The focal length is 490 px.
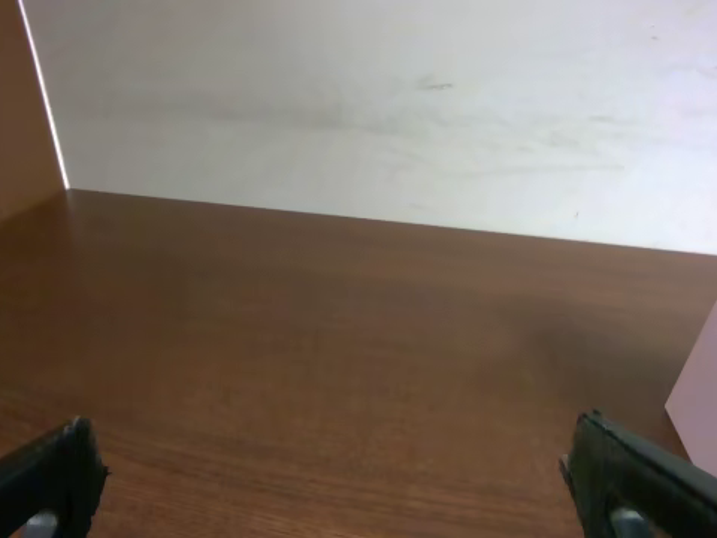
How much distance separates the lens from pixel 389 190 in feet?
2.058

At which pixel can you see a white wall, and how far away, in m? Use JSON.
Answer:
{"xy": [427, 105], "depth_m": 0.571}

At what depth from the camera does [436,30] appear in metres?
0.533

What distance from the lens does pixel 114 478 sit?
0.287m

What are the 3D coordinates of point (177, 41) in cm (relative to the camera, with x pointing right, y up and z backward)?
(-22.5, 28.2, -58.8)

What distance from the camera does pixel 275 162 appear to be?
25.10 inches

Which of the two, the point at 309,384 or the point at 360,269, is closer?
the point at 309,384

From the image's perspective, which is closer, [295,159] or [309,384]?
[309,384]

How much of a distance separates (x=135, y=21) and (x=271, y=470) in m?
0.564

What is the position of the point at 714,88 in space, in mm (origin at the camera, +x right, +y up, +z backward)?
(366, 185, -510)

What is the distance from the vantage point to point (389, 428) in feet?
1.092

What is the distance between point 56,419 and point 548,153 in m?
0.550

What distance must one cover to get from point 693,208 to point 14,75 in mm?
849

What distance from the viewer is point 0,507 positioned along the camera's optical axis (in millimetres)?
65

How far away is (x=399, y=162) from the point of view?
60.7 cm

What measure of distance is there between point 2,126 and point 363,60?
0.463 meters

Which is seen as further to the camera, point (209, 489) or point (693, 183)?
point (693, 183)

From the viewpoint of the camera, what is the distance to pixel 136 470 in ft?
0.961
